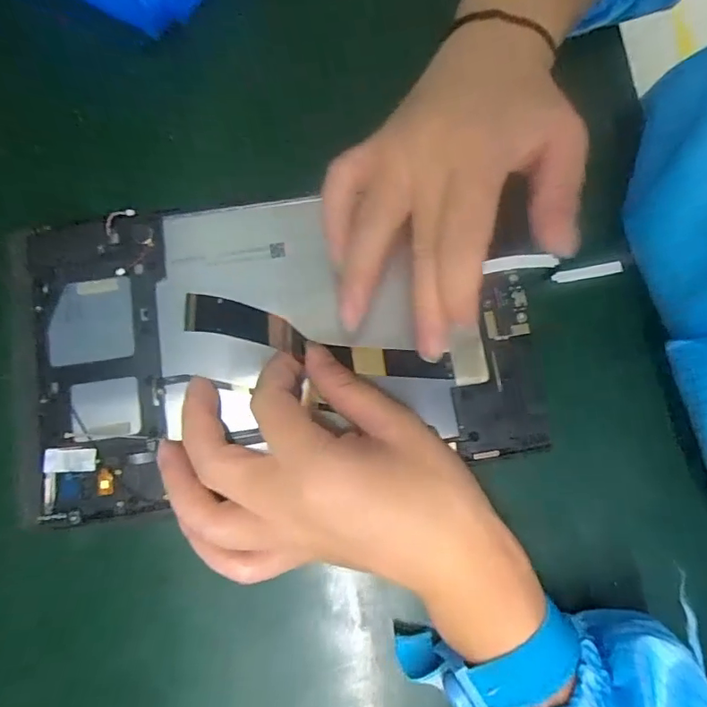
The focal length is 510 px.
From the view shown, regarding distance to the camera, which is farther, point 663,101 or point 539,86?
point 663,101

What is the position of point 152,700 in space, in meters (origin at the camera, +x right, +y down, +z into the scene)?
(-0.290, 0.500, 0.740)

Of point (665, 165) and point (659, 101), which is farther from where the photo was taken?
point (659, 101)

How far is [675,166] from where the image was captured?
0.24 m

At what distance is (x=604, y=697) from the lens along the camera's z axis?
0.626 feet

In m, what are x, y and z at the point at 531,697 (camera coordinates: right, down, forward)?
(0.066, 0.129, 0.192)

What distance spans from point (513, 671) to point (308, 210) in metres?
0.23

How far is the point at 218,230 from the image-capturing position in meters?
0.27

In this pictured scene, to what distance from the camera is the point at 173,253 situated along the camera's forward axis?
262 millimetres

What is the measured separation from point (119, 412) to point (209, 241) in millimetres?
96

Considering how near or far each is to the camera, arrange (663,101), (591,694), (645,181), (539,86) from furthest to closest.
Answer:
(663,101) → (645,181) → (539,86) → (591,694)

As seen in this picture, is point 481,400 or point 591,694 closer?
point 591,694

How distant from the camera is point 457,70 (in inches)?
9.21

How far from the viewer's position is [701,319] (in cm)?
22.3

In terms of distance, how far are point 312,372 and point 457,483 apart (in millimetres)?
79

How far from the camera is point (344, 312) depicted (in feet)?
0.75

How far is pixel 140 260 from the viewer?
0.855 feet

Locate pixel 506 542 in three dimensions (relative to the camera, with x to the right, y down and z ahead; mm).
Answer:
(62, 77, 209)

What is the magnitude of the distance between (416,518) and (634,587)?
142 mm

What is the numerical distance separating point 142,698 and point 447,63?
2.893 feet

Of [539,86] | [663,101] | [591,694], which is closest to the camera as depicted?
[591,694]

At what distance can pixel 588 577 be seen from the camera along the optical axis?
0.864 ft

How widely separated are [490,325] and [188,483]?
0.522 ft
